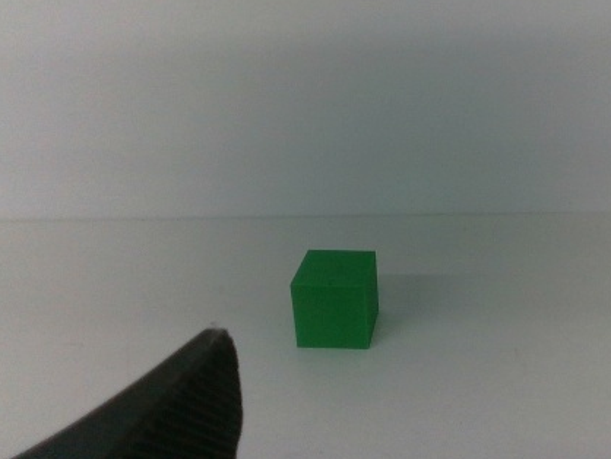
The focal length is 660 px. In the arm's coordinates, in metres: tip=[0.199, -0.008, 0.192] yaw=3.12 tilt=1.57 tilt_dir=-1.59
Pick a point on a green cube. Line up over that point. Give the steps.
Green cube: pixel (334, 285)
Spot straight below the gripper: below the image
Error right in the image ≈ -0.059 m
Error up in the image ≈ 0.289 m
Image right, in the arm's axes = (cos(yaw), sin(yaw)) = (cos(3.12), sin(3.12)) = (-1.000, 0.022)
Image up, in the arm's axes = (-sin(yaw), cos(yaw)) = (-0.022, -1.000)
Move = error right × image right + error up × image up = -0.059 × (-1.000, 0.022) + 0.289 × (-0.022, -1.000) = (0.053, -0.290) m
New position = tip + move = (0.199, -0.008) + (0.053, -0.290) = (0.252, -0.298) m
Distance to move = √(0.053² + (-0.290)²) = 0.295 m
Already lined up (within 0.02 m)? 0.295 ≥ 0.02, so no
